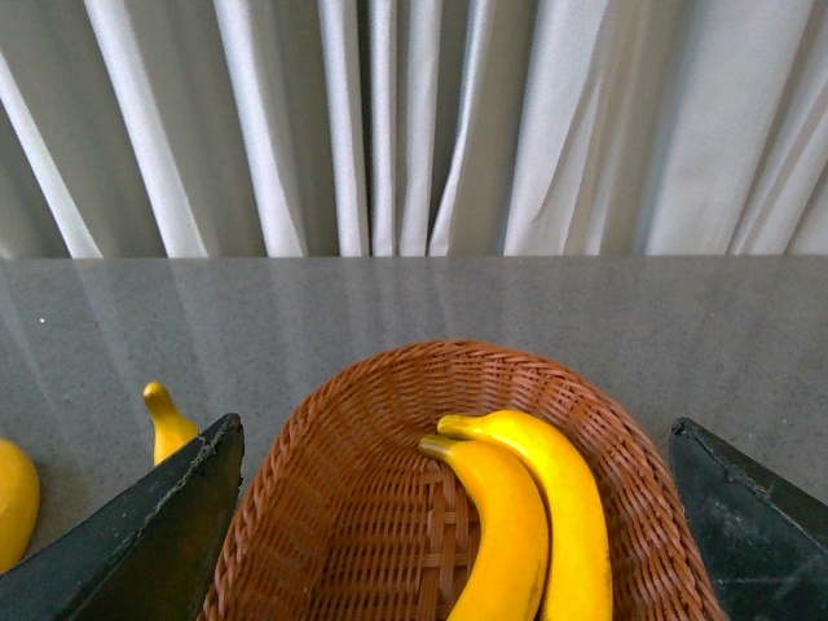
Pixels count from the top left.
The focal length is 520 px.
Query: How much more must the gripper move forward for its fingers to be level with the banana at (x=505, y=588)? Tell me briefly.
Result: Around 7.6 centimeters forward.
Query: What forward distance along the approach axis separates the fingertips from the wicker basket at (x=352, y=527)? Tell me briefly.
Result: Looks like 14.4 centimeters.
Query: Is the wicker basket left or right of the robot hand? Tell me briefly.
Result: For the wicker basket, it's left.
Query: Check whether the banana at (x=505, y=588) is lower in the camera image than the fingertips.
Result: Yes.
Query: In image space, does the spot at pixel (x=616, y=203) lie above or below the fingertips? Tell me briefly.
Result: In the frame, the spot at pixel (x=616, y=203) is above the fingertips.
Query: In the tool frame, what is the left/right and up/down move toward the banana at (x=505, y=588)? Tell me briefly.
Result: 3.7 centimeters to the right and 17.4 centimeters down, roughly.
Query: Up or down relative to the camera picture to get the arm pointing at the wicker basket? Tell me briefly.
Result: Go down.
